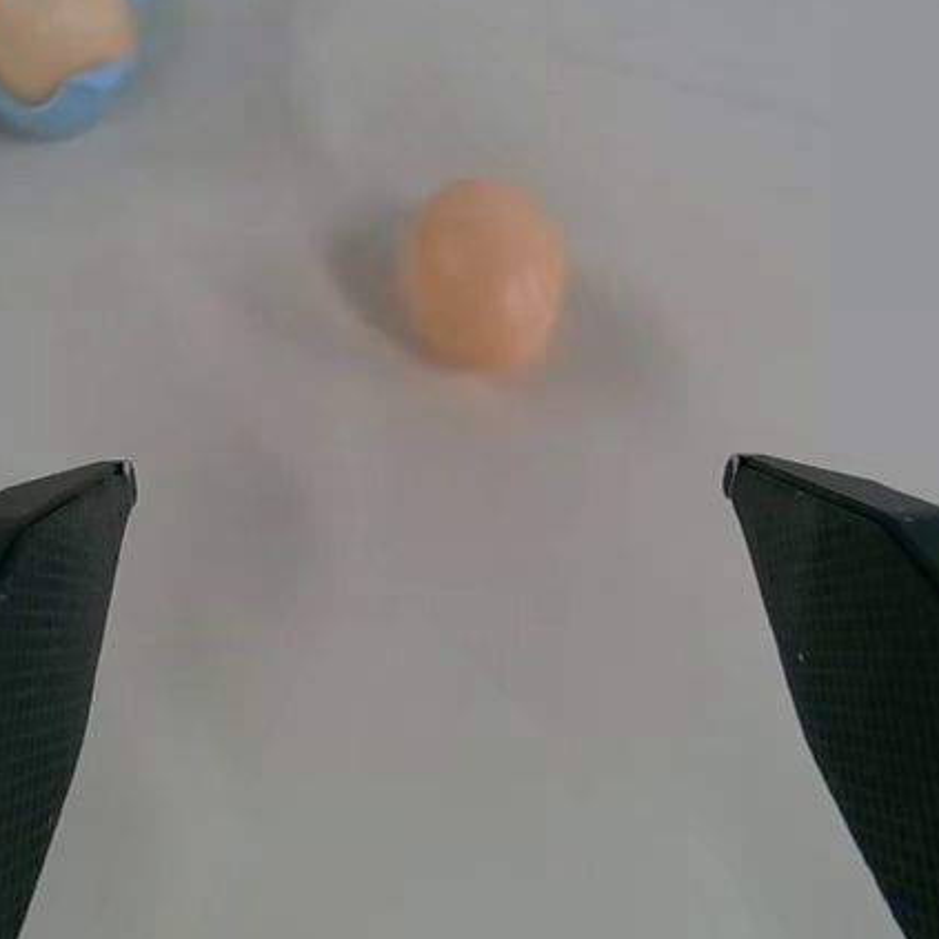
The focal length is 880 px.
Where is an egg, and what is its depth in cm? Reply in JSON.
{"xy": [480, 263], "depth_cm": 20.6}
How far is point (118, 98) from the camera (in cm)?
27.7
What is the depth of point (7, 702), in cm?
6.9
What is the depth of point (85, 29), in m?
0.231
